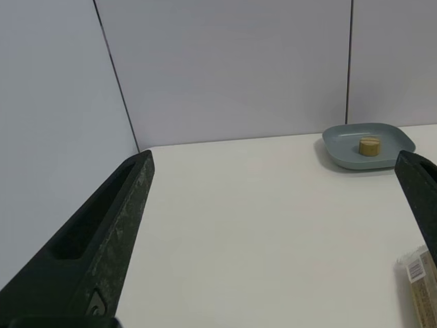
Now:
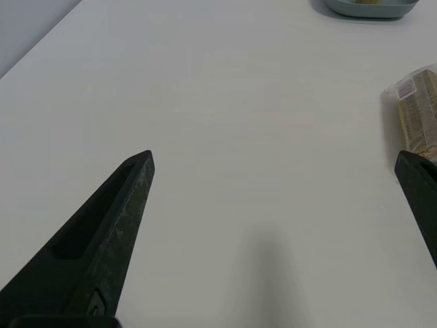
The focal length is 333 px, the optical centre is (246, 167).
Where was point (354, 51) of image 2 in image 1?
[362, 212]
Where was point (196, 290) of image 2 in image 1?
out of view
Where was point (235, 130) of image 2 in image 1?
out of view
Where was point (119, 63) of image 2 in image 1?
[153, 254]
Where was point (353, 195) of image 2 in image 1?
out of view
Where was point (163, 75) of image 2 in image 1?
[191, 265]
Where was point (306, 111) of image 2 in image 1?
[324, 297]
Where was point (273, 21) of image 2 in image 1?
[285, 184]
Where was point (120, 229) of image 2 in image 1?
on the gripper
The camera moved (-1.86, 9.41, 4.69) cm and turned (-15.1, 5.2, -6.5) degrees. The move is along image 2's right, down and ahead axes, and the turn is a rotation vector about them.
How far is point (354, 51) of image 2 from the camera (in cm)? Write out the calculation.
Match in image 1: (362, 212)
Lens distortion: small
With the camera's turn undone = (362, 212) rotated by (15.1, -5.2, 6.5) degrees = (328, 135)
Shift in y = 135 - 51 = 84 px
Pixels from centre = 135 - 167 = -32 px
Depth = (focal length * move down - pixels from centre * move ahead) / shift = (333 * 9.41 - (-32) * 4.69) / 84 = (3133.53 - (-150.08)) / 84 = 3283.61 / 84 = 39.1 cm
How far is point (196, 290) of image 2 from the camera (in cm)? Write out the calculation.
Match in image 1: out of view, so can't triangulate
Depth by eye: about 18.0 cm
